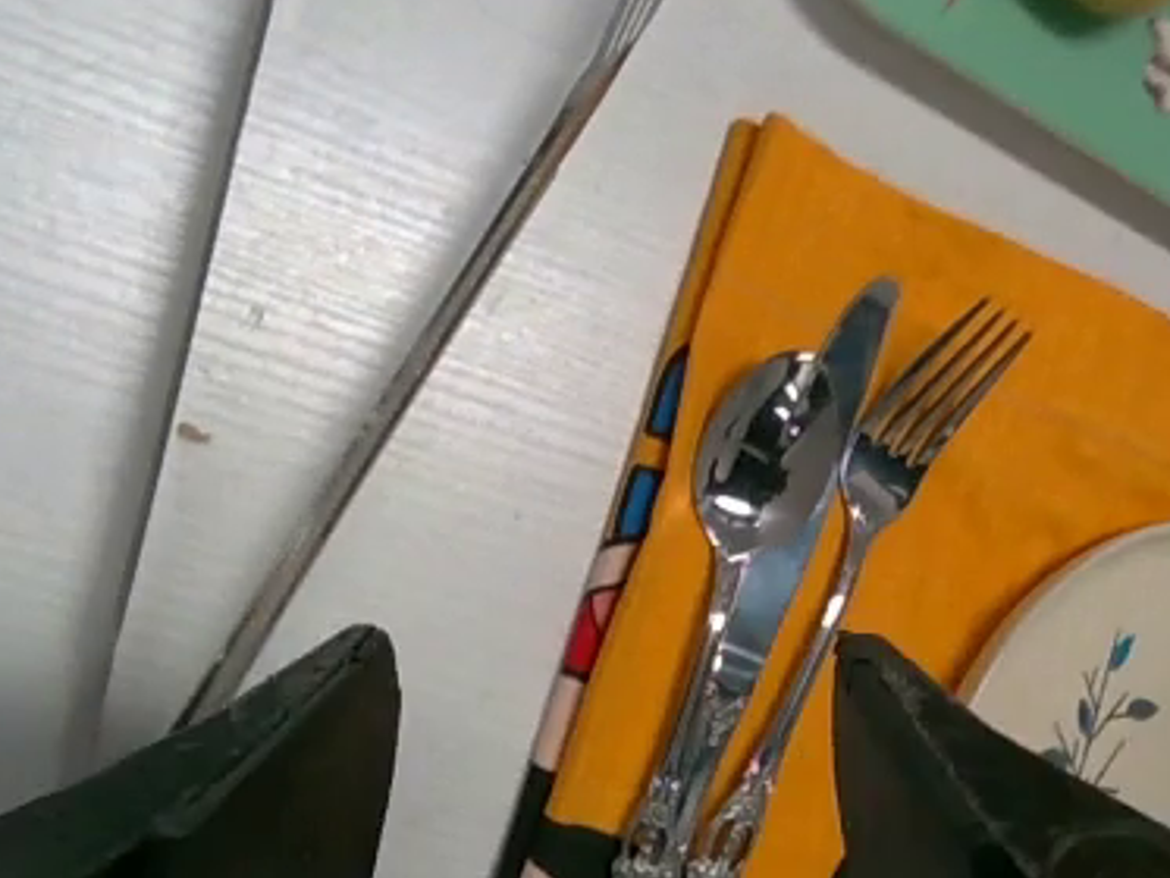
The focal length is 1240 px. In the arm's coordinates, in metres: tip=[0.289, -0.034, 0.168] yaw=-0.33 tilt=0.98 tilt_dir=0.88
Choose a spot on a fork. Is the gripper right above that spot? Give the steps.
Fork: at (917, 415)
Where the gripper would land: (328, 596)
Error right in the picture ≈ 0.159 m
Error up in the picture ≈ 0.048 m
Picture right, in the arm's axes = (cos(yaw), sin(yaw)) = (cos(-0.33), sin(-0.33)) = (0.946, -0.324)
Picture up, in the arm's axes = (-sin(yaw), cos(yaw)) = (0.324, 0.946)
Move = error right × picture right + error up × picture up = 0.159 × (0.946, -0.324) + 0.048 × (0.324, 0.946) = (0.166, -0.006) m
New position = tip + move = (0.289, -0.034) + (0.166, -0.006) = (0.455, -0.040) m
Length of the move = √(0.166² + (-0.006)²) = 0.166 m
Lined up (within 0.02 m)? 0.166 ≥ 0.02, so no
